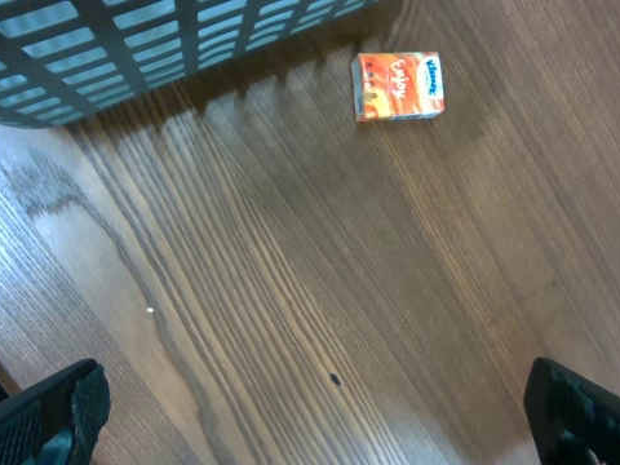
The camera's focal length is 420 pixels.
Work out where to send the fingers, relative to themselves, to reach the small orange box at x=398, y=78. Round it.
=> 7 centimeters right, 4 centimeters up, 30 centimeters forward
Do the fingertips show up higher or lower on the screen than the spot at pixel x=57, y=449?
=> higher
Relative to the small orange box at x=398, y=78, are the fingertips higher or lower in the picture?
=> lower
